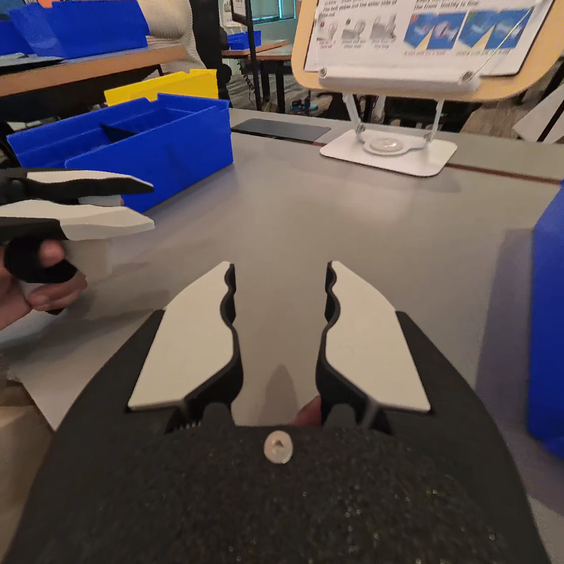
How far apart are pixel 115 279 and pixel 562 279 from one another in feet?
1.407

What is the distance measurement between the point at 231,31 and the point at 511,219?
12.916 feet

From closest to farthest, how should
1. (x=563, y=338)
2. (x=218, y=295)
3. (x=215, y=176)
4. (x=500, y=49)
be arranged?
1. (x=218, y=295)
2. (x=563, y=338)
3. (x=500, y=49)
4. (x=215, y=176)

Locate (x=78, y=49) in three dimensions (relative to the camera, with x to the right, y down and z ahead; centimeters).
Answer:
(-56.6, -64.8, 66.3)

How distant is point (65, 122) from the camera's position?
411 millimetres

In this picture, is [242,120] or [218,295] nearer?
[218,295]

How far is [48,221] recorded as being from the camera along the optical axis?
0.156m

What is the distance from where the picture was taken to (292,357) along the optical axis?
0.208m

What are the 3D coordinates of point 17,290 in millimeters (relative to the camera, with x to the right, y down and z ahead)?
(-236, 8, 213)

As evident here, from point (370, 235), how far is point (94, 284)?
344 millimetres

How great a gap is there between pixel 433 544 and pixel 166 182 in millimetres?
463

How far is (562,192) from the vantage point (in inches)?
9.76

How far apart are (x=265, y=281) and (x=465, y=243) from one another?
0.795ft

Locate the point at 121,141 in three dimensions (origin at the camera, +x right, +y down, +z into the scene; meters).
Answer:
(-0.210, -0.183, 0.312)

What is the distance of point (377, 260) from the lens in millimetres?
278

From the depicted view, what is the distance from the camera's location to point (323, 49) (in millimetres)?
370

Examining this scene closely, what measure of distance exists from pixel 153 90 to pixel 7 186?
1.758 feet

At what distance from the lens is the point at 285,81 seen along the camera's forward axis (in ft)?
14.265

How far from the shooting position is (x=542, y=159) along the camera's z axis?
40.7 centimetres

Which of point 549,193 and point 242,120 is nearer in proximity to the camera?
point 549,193

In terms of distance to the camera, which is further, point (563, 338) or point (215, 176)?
point (215, 176)

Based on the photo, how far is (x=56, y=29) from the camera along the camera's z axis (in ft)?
2.014

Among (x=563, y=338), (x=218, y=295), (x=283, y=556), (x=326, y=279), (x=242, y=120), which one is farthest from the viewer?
(x=242, y=120)
